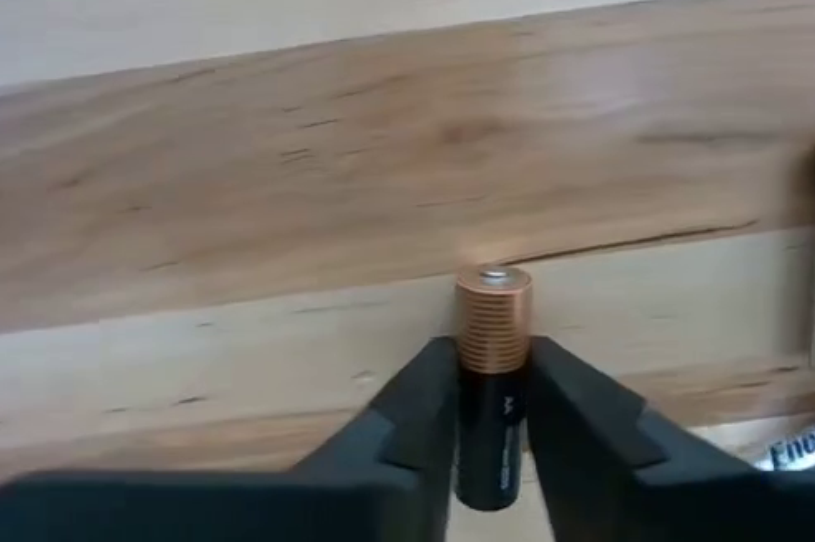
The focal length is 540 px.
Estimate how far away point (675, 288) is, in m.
0.104
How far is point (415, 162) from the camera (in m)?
0.094
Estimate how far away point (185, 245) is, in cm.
9.7
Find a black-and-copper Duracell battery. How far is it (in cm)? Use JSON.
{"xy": [493, 285], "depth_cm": 9.5}
